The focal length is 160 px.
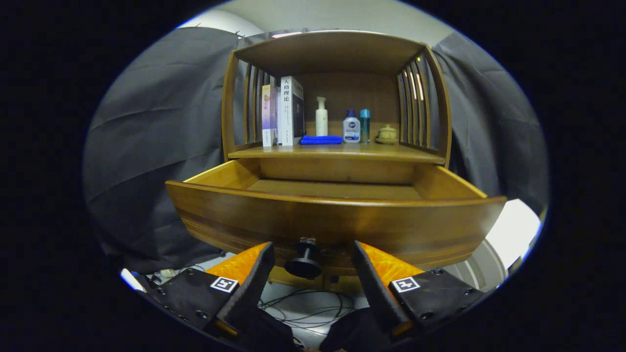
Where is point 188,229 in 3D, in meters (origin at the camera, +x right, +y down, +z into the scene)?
(-0.245, 0.103, 0.219)

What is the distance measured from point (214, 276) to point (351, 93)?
711 millimetres

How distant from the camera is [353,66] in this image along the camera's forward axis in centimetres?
45.1

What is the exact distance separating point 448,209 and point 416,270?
7.8 centimetres

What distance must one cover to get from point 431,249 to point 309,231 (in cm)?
14.7

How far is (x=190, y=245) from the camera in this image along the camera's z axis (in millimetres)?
758

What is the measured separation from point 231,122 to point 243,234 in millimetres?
348

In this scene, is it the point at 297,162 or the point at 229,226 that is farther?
the point at 297,162

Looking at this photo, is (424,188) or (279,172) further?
(279,172)

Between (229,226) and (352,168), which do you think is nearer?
(229,226)

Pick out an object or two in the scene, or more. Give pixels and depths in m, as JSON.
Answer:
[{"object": "white pump bottle", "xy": [321, 117], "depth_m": 0.518}, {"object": "folded blue cloth", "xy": [321, 138], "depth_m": 0.491}, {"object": "countertop", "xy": [337, 152], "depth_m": 0.318}, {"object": "small lidded jar", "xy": [387, 134], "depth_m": 0.499}, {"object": "wooden drawer", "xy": [337, 220], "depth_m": 0.138}, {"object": "small white bottle", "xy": [351, 127], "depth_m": 0.507}]

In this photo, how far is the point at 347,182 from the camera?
1.446ft

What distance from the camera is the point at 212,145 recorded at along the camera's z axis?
77.3 centimetres

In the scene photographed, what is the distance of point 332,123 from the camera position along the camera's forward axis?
23.94 inches

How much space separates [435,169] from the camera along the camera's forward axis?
27.1 centimetres

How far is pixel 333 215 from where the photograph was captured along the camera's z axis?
0.136 meters

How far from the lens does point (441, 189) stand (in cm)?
24.4

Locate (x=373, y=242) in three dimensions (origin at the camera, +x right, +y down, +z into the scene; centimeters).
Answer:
(5.6, 6.9, 14.3)
